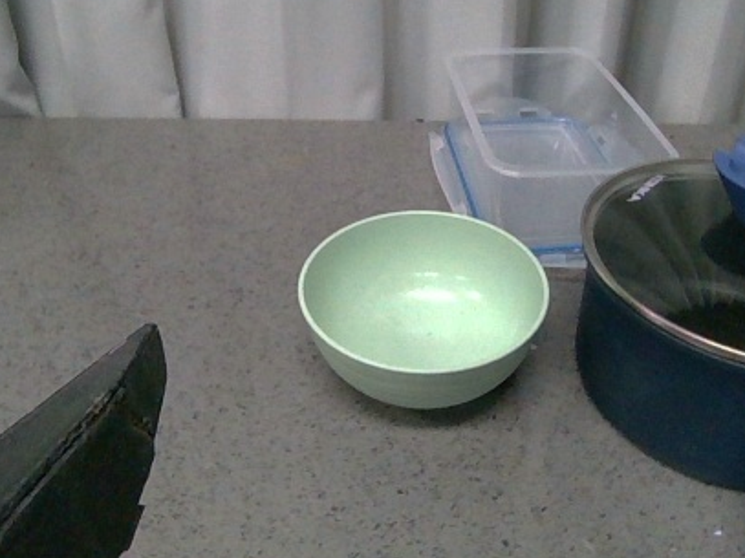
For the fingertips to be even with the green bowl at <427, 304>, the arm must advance 28.0 cm.
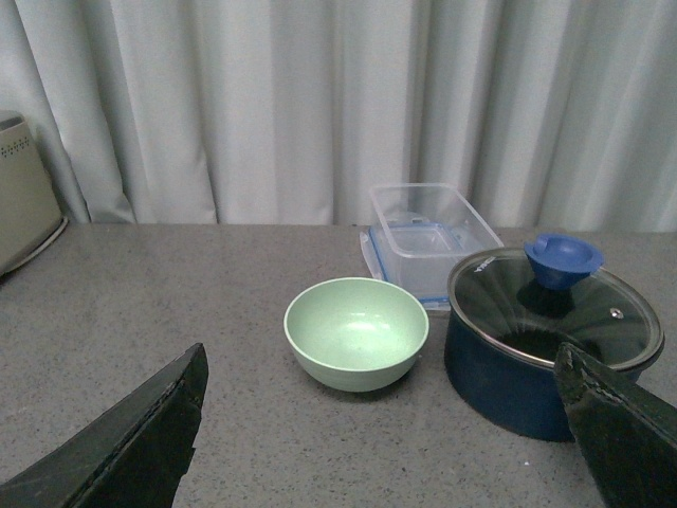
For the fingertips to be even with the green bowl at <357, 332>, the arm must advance 27.8 cm.
